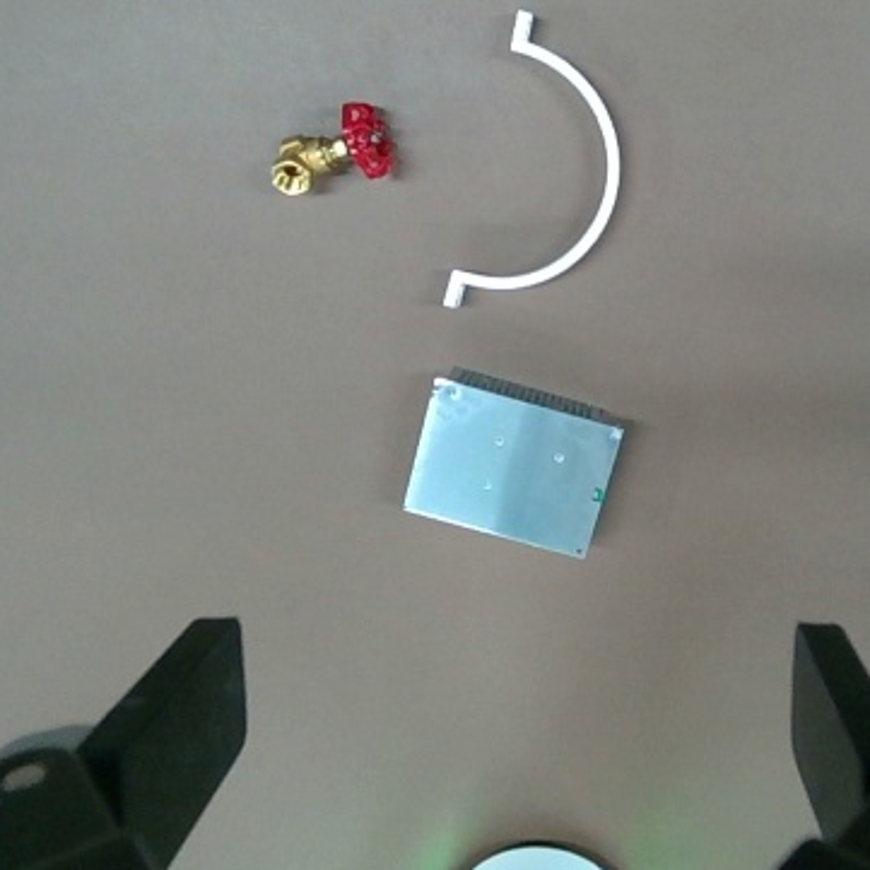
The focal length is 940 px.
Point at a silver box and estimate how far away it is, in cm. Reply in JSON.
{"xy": [512, 461], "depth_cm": 63.2}
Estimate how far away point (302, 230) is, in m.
0.644
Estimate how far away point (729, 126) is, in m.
0.622
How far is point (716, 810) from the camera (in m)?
0.721
